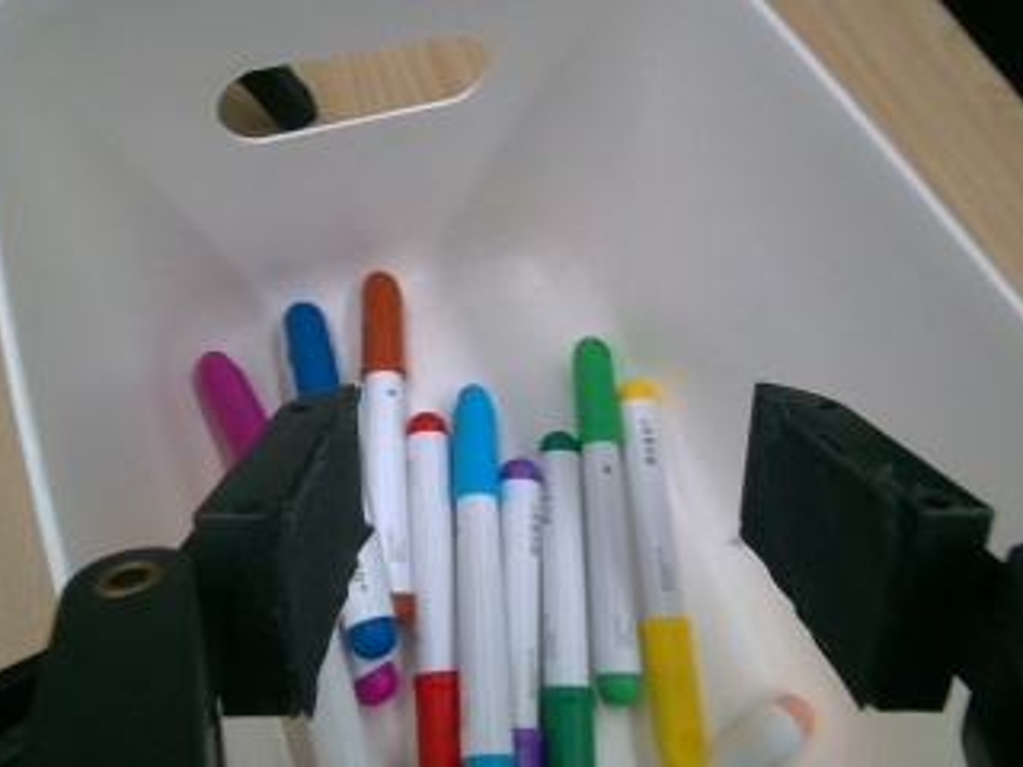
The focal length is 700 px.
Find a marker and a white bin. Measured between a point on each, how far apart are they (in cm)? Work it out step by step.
Marker: pixel (615, 653), depth ≈ 22.3 cm
White bin: pixel (653, 199), depth ≈ 24.1 cm
Difference in the image plane ≈ 15.2 cm
Depth difference = 24.1 - 22.3 = 1.8 cm
Straight-line distance = √(difference in the image plane² + depth difference²) = √(15.2² + 1.8²) = 15.3 cm
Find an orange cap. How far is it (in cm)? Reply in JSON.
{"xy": [385, 343], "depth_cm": 25.9}
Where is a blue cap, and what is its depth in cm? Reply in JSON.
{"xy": [474, 413], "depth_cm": 25.0}
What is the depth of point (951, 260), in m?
0.156
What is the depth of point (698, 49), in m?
0.199
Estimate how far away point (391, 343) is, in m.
0.260
